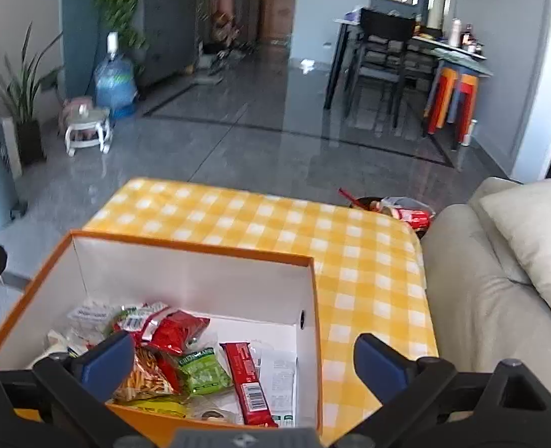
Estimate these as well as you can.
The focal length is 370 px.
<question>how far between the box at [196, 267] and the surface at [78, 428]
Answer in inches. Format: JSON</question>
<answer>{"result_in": 14.8}</answer>
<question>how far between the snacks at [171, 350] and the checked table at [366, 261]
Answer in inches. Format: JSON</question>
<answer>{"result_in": 14.5}</answer>
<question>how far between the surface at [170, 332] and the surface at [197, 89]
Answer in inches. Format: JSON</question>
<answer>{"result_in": 118.3}</answer>
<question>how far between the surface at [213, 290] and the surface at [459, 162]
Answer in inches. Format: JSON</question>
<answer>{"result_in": 94.0}</answer>
